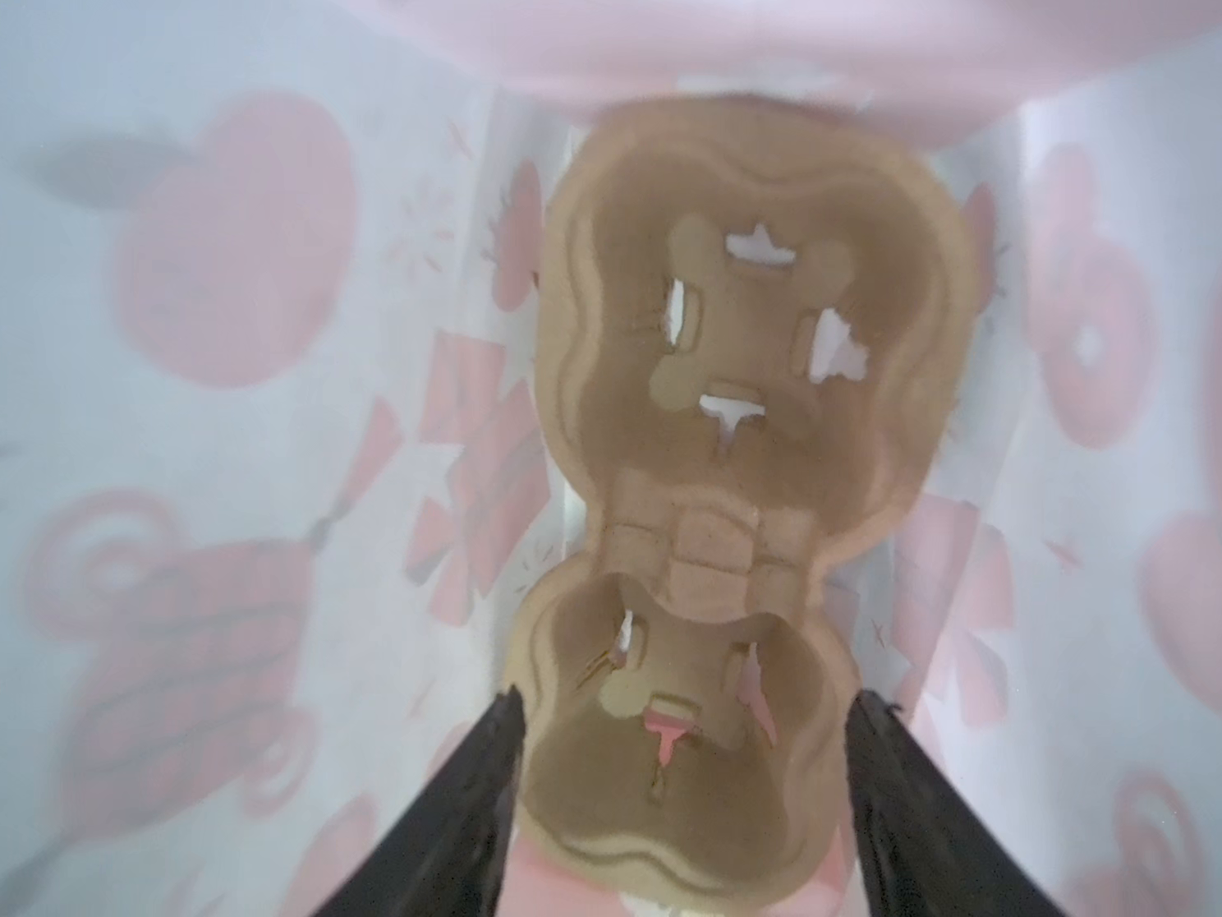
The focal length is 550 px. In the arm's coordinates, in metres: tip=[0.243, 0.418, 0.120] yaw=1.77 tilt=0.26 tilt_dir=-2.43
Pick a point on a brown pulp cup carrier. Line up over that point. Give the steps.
Brown pulp cup carrier: at (723, 521)
Where the gripper would land: (701, 566)
Gap right in the picture ≈ 0.005 m
Gap up in the picture ≈ 0.011 m
Picture right, in the arm's axes = (cos(yaw), sin(yaw)) = (cos(1.77), sin(1.77)) = (-0.198, 0.980)
Picture up, in the arm's axes = (-sin(yaw), cos(yaw)) = (-0.980, -0.198)
Move = gap right × picture right + gap up × picture up = 0.005 × (-0.198, 0.980) + 0.011 × (-0.980, -0.198) = (-0.012, 0.003) m
New position = tip + move = (0.243, 0.418) + (-0.012, 0.003) = (0.231, 0.421) m
Length of the move = √((-0.012)² + 0.003²) = 0.012 m
Lined up to begin with (within 0.02 m)? 0.012 < 0.02, so yes
